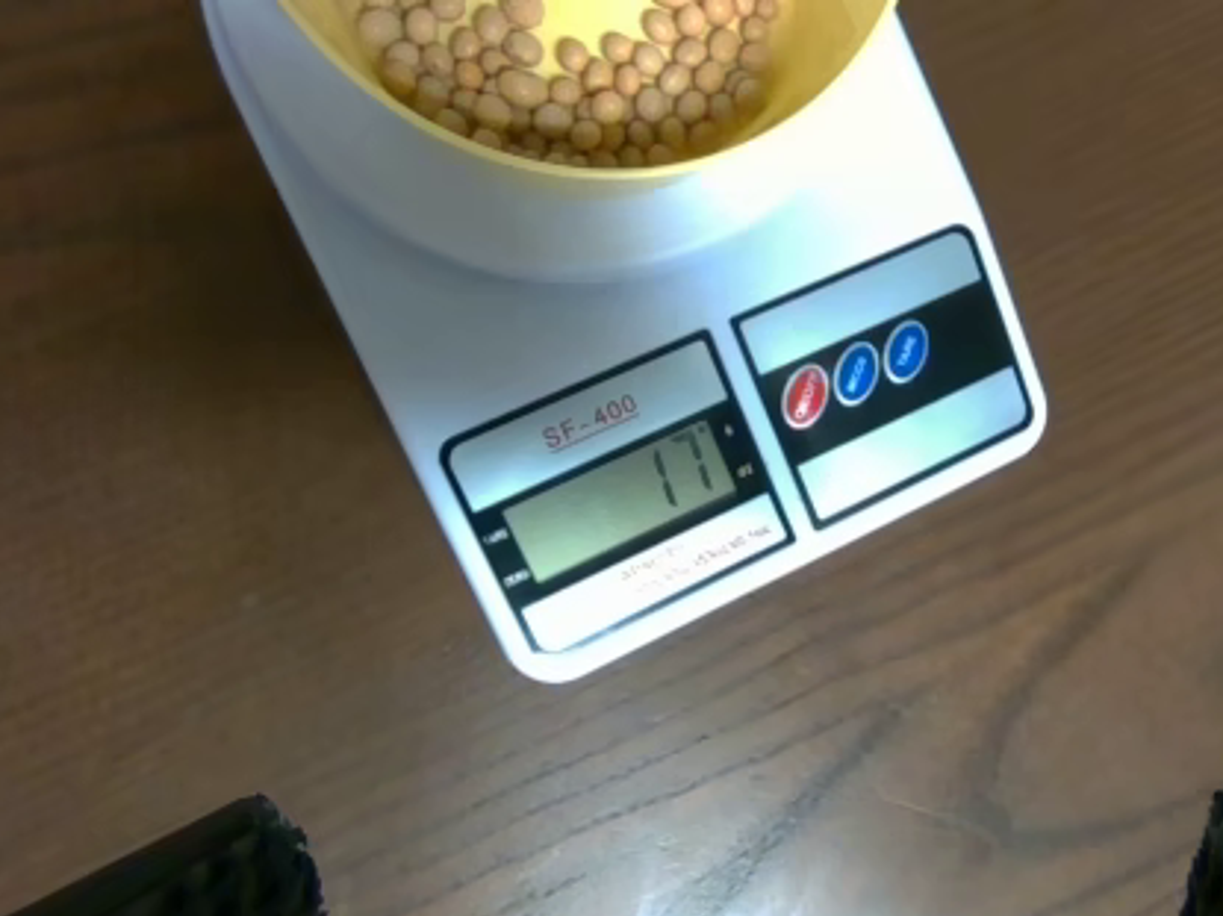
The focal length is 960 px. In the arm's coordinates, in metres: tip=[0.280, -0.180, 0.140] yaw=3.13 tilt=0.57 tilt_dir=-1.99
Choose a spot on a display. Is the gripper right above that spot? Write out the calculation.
Display: pixel (667, 481)
Spot straight below the gripper: (604, 700)
Error right in the picture ≈ 0.012 m
Error up in the picture ≈ 0.053 m
Picture right, in the arm's axes = (cos(yaw), sin(yaw)) = (cos(3.13), sin(3.13)) = (-1.000, 0.012)
Picture up, in the arm's axes = (-sin(yaw), cos(yaw)) = (-0.012, -1.000)
Move = error right × picture right + error up × picture up = 0.012 × (-1.000, 0.012) + 0.053 × (-0.012, -1.000) = (-0.013, -0.053) m
Target = tip + move = (0.280, -0.180) + (-0.013, -0.053) = (0.267, -0.233) m
Length of the move = √((-0.013)² + (-0.053)²) = 0.055 m
Lined up (within 0.02 m)? 0.055 ≥ 0.02, so no
